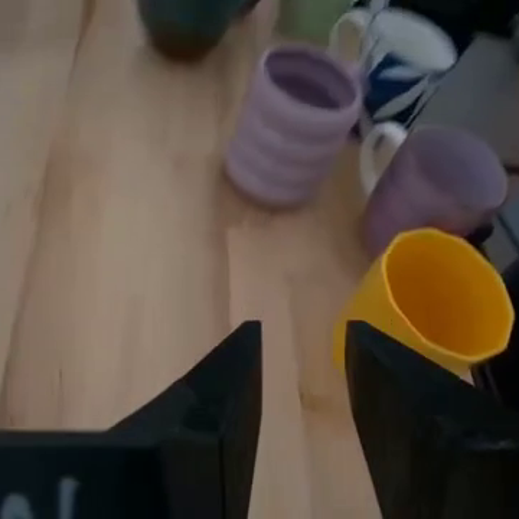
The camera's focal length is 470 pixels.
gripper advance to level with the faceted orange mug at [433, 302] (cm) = 20.4
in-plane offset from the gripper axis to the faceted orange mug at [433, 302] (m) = right by 0.107 and down by 0.082
